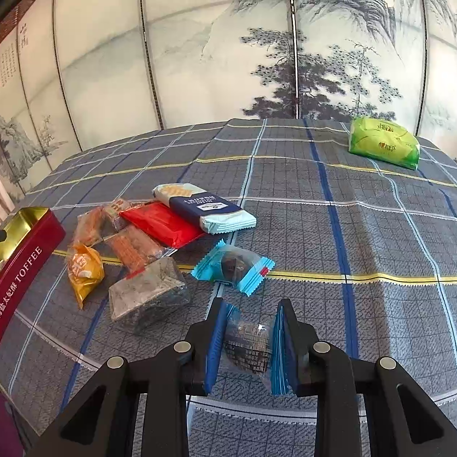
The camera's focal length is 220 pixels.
> Do you think the red packet near (x=155, y=219) or the green pack near (x=383, y=140) is closer to the camera?
The red packet
> How wide should I open the fingers to get around the twin blue packet near (x=240, y=268)?
0.029 meters
> Estimate the camera's range to the twin blue packet near (x=240, y=268).
0.163 meters
